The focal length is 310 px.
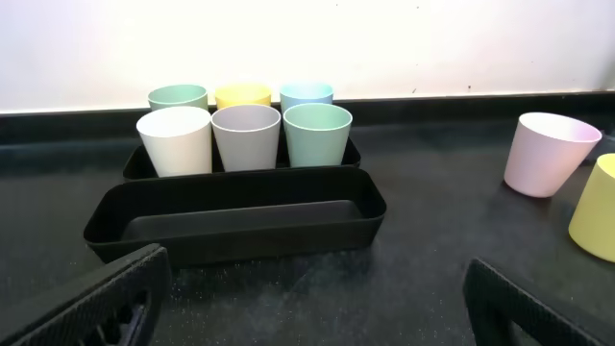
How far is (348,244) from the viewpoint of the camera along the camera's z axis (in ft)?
0.910

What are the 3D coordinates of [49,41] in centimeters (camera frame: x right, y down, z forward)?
(-31.5, -16.6, 38.7)

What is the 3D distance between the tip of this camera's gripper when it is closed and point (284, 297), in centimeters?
16.7

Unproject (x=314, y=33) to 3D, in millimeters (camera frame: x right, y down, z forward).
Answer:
(20, -197, 435)

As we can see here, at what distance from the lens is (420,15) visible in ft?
1.467

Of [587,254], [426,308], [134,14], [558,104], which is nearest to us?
[426,308]

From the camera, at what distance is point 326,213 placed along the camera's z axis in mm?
332

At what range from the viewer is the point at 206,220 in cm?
31.8

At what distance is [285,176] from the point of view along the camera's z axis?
323 millimetres

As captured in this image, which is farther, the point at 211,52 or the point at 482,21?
the point at 482,21

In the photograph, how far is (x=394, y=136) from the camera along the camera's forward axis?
19.26 inches

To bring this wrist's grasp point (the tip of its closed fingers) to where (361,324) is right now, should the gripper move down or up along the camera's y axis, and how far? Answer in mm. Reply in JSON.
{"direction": "down", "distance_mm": 77}

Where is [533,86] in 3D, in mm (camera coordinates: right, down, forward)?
(412, -154, 545)

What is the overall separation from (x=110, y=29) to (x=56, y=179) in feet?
0.652

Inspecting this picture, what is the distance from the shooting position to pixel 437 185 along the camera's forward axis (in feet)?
1.258

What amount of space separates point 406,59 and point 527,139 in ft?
0.691

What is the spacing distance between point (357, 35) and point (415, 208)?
0.858 feet

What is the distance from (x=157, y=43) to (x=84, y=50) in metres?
0.092

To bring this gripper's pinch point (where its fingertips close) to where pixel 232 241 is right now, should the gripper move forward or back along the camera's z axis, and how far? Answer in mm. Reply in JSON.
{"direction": "forward", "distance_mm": 161}

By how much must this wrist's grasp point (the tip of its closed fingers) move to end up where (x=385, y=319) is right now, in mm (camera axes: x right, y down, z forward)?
(64, 75, 138)

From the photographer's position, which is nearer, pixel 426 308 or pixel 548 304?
pixel 548 304

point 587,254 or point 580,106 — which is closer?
point 587,254

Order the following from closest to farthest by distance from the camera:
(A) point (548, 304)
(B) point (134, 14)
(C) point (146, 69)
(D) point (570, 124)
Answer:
1. (A) point (548, 304)
2. (D) point (570, 124)
3. (B) point (134, 14)
4. (C) point (146, 69)

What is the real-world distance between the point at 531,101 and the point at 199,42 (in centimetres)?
55.8

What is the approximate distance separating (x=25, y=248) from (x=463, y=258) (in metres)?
0.408

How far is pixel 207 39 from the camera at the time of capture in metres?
0.415

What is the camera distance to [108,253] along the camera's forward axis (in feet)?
0.811
